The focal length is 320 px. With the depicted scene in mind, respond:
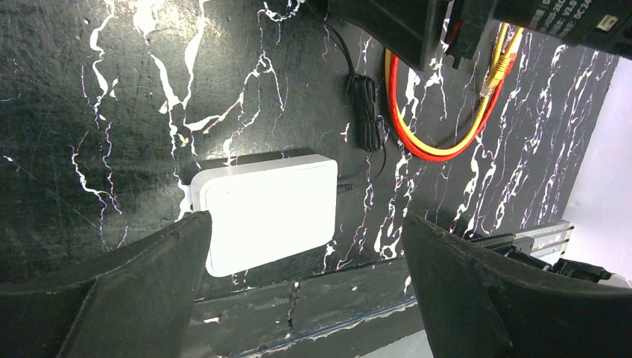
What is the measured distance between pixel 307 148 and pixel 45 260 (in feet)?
0.581

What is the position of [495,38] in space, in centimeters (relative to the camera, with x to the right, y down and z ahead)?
(20.0, -15.6, 34.5)

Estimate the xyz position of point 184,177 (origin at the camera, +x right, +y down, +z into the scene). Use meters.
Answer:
(-0.080, -0.003, 0.205)

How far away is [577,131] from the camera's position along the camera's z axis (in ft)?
1.823

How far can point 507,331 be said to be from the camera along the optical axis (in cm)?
7.1

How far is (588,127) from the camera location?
1.892ft

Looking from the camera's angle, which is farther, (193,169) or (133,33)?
(193,169)

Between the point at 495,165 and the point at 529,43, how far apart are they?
0.153m

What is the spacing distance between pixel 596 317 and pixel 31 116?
217mm

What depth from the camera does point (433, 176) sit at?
35.5 centimetres

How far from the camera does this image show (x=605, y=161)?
61.8 cm

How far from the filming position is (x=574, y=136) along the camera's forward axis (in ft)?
1.815

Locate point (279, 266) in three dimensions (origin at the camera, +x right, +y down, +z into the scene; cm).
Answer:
(-2.5, 7.1, 27.0)

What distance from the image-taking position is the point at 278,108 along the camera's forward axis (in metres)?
0.228

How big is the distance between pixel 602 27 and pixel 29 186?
0.272 meters

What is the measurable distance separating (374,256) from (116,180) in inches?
9.78

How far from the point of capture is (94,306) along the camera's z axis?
70mm

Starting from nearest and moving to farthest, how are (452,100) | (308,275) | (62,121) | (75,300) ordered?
(75,300), (62,121), (308,275), (452,100)

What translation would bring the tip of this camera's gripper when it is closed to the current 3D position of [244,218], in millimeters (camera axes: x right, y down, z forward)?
(-41, 6, 62)

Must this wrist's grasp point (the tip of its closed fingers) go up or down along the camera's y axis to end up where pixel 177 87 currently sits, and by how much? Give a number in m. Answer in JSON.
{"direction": "up", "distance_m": 0.073}

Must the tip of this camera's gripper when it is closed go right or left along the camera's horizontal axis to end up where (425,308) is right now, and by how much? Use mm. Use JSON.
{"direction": "right", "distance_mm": 46}

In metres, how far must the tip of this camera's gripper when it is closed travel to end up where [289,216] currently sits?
0.083

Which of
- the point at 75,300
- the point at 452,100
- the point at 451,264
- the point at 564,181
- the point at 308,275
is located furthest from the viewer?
the point at 564,181

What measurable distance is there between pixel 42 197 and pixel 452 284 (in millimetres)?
198

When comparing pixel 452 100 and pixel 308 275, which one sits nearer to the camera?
pixel 308 275

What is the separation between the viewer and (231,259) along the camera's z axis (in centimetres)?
21.4
